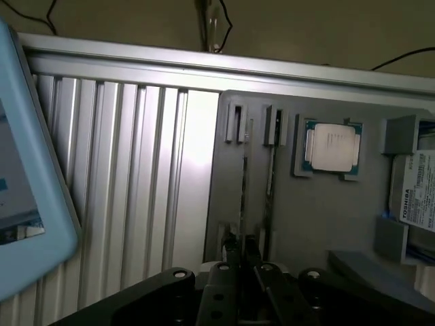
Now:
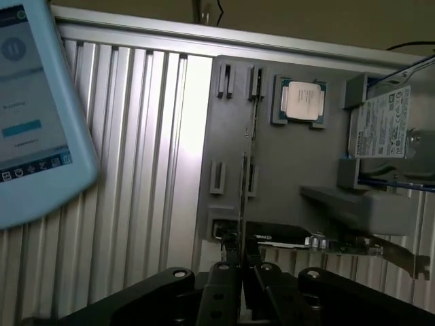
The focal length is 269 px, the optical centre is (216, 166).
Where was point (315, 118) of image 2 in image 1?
[348, 169]
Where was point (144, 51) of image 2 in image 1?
[135, 86]
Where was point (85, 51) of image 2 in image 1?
[64, 88]
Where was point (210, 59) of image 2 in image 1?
[216, 94]
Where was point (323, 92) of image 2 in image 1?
[359, 136]
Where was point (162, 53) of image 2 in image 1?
[157, 88]
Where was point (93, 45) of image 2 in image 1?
[74, 80]
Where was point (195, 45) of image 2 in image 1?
[198, 78]
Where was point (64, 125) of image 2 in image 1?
[34, 188]
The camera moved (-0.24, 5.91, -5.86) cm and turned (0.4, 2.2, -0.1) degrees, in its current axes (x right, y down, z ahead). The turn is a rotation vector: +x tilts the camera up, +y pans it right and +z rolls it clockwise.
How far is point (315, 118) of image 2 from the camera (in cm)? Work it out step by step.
Same point in image 1: (348, 169)
Lens distortion: small
Corrected for the turn = (348, 169) rotated by (-0.4, -2.2, 0.1) degrees = (335, 171)
Disparity in y = 171 - 118 = 53 px
Pixels from centre = 171 - 166 = 5 px
Depth = (focal length * move down - pixels from centre * move ahead) / disparity = (269 * 5.91 - 5 * (-5.86)) / 53 = (1589.79 - (-29.3)) / 53 = 1619.09 / 53 = 30.5 cm
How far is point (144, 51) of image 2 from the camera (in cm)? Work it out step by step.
Same point in image 1: (135, 86)
Lens distortion: small
Corrected for the turn = (135, 86) rotated by (-0.4, -2.2, 0.1) degrees = (124, 87)
Disparity in y = 87 - 51 = 36 px
Pixels from centre = 87 - 166 = -79 px
Depth = (focal length * move down - pixels from centre * move ahead) / disparity = (269 * 5.91 - (-79) * (-5.86)) / 36 = (1589.79 - 462.94) / 36 = 1126.85 / 36 = 31.3 cm
